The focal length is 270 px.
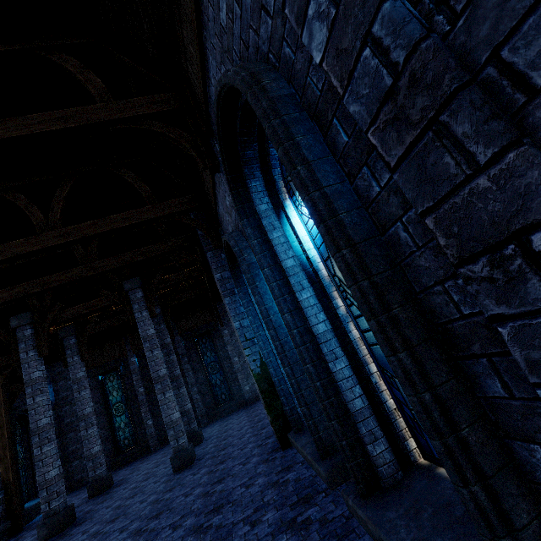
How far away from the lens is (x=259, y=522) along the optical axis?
4164mm

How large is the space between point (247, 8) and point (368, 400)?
3701 millimetres

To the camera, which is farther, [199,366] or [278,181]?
[199,366]

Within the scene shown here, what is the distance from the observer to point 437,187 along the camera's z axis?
3.44 feet

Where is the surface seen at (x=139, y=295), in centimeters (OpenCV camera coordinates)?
(-540, 102, 1112)

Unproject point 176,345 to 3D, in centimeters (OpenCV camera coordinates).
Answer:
(-633, 502, 1816)

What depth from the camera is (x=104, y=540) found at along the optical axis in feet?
20.2

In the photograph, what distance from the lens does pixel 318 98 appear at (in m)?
1.65

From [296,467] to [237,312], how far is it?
153 inches

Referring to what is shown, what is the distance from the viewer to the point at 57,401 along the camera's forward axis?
16.0 metres

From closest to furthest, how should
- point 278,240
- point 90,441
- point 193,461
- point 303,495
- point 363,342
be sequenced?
point 363,342 → point 278,240 → point 303,495 → point 193,461 → point 90,441

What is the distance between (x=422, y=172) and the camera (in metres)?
1.09

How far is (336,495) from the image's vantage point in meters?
3.97

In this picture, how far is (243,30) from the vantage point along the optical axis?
7.43 ft

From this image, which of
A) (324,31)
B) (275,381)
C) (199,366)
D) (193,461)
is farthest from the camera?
(199,366)

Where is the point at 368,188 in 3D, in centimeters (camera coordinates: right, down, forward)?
(54, -45, 151)

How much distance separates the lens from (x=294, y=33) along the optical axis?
5.41 feet

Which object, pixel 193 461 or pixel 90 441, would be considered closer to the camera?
pixel 193 461

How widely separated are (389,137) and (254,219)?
7.89ft

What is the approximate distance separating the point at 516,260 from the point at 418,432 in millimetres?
2357

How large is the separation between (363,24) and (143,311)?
455 inches

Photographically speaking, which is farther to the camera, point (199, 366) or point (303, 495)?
point (199, 366)

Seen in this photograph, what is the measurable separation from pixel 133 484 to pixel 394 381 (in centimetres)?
1201
